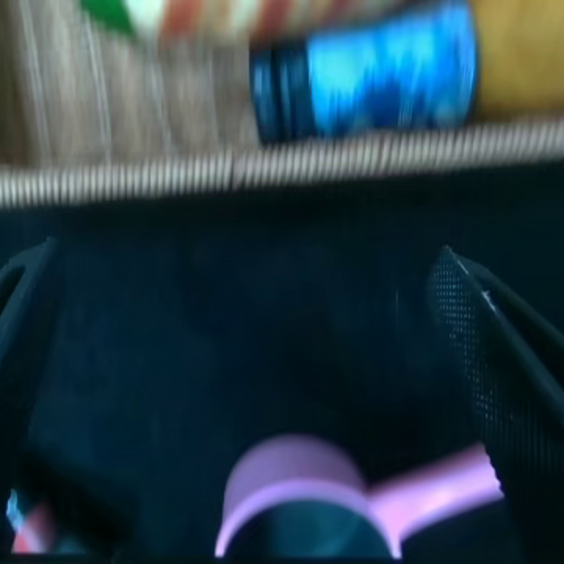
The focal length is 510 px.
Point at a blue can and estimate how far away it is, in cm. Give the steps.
Position in the image: (379, 77)
Edge pixels: (250, 81), (476, 61)
Size in the image = sqrt((476 - 250)^2 + (81 - 61)^2) = 227 px
Real size ≈ 8.5 cm
Depth = focal length * real size / size in the image = 510 * 8.5 / 227 = 19.1 cm
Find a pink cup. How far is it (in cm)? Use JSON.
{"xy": [293, 469], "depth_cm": 25.0}
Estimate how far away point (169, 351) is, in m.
0.278
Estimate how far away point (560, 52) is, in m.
0.177
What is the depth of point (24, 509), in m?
0.272
